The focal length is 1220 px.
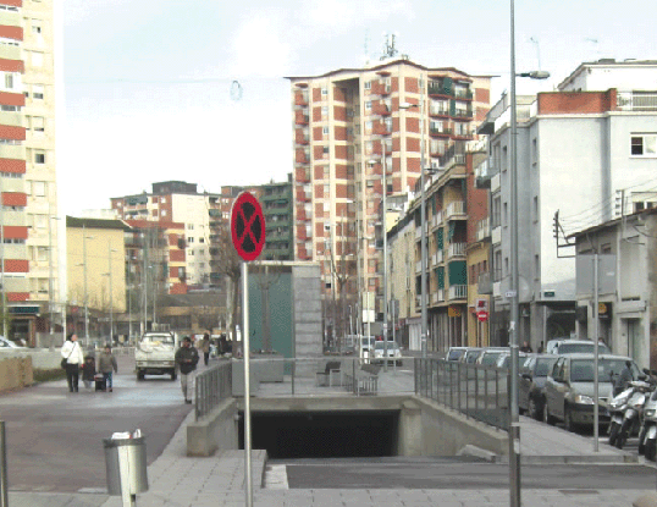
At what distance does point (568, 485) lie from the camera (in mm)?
15423

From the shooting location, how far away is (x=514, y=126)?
3333 centimetres

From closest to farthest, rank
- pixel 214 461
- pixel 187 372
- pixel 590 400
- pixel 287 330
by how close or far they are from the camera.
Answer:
pixel 214 461
pixel 590 400
pixel 187 372
pixel 287 330

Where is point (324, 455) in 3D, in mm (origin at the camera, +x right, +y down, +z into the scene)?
(-131, 6105, 37058)

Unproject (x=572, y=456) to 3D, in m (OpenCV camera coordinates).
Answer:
(3.68, 3.07, 18.58)

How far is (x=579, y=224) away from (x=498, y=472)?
151ft

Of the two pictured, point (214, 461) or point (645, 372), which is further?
point (645, 372)

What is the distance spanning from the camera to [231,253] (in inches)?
2752

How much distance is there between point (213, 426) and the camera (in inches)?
764

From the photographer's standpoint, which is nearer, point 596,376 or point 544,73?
point 596,376

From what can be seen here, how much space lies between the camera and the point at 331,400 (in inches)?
1214

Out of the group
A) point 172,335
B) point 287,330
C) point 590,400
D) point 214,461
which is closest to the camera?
point 214,461

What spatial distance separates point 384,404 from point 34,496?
716 inches

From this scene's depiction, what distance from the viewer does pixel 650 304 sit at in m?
47.9

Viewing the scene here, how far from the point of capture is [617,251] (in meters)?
50.6

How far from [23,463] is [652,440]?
9.38 metres

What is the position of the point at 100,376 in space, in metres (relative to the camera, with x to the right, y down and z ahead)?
(-7.27, 3.94, 38.87)

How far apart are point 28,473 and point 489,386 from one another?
8.60 metres

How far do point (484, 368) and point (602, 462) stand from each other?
3874 mm

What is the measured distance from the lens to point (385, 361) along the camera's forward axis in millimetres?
33679

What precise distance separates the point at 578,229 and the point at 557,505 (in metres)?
50.5

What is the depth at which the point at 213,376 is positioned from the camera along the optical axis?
72.3ft

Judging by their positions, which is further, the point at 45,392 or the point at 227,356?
the point at 227,356
